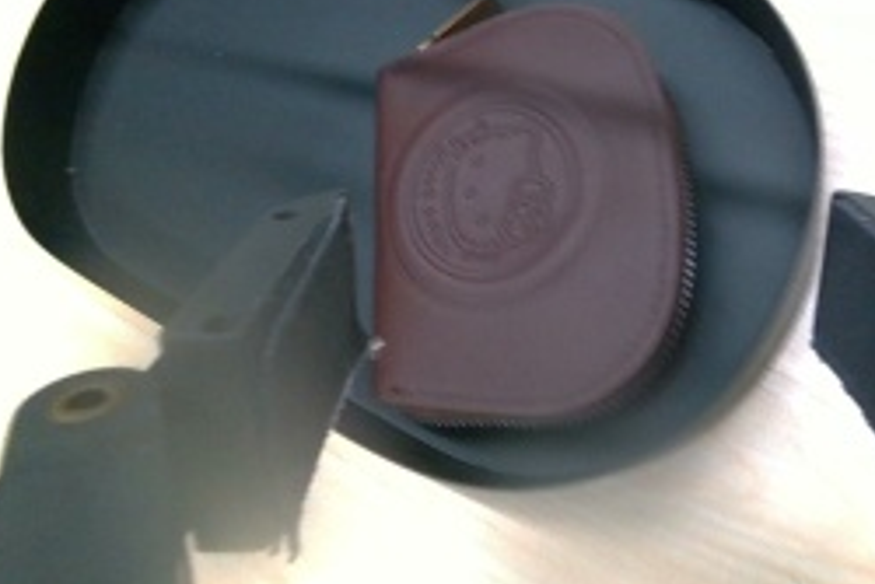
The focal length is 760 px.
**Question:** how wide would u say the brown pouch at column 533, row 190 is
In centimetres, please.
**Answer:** 8.1

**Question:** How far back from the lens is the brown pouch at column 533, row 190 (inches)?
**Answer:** 7.4

